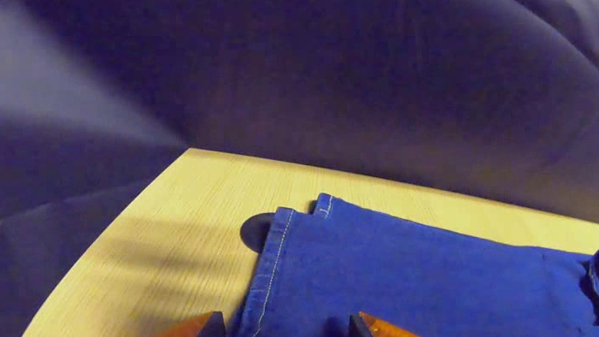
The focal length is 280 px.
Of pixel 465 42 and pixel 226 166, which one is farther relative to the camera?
pixel 226 166

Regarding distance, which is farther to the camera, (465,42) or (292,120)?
(292,120)

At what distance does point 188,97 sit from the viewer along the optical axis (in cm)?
26.0

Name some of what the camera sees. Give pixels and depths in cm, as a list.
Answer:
- jeans (429, 287): 18.0 cm
- table (155, 252): 18.2 cm

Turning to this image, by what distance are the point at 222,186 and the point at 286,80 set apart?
0.138 m

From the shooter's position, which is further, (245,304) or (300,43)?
(300,43)

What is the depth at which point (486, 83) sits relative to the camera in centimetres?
21.1

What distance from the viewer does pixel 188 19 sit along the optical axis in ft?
0.632

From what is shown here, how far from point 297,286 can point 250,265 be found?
0.136 feet

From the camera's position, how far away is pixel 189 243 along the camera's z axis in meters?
0.200

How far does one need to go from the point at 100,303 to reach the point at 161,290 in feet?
0.162

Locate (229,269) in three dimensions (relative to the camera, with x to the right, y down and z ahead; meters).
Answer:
(-0.052, 0.083, 0.183)

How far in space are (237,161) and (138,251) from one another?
0.176 metres

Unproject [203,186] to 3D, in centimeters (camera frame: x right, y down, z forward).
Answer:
(-10.1, 1.9, 27.5)

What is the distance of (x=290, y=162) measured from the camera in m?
0.337

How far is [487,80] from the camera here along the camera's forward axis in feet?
0.685

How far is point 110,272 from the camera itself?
153 mm

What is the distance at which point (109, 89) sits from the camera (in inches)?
9.57
